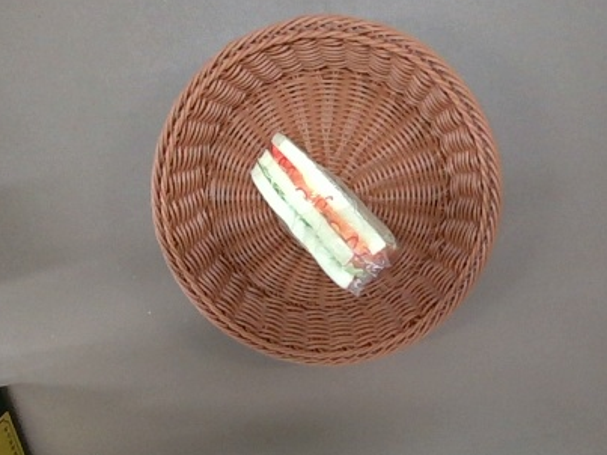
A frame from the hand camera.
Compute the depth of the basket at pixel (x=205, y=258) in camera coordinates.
Approx. 0.533m
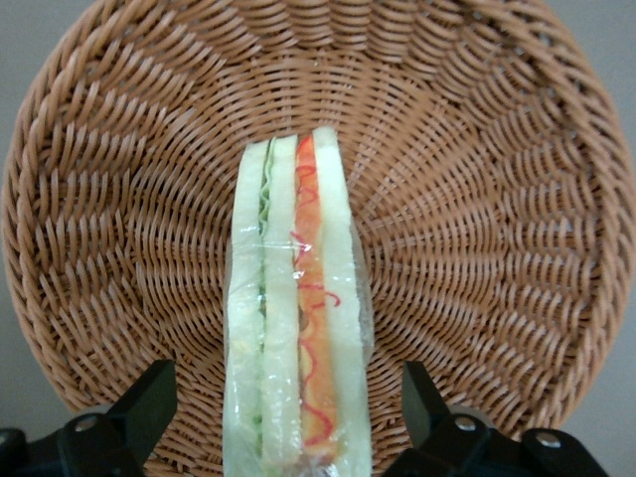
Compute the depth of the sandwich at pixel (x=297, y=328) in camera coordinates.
Approx. 0.136m
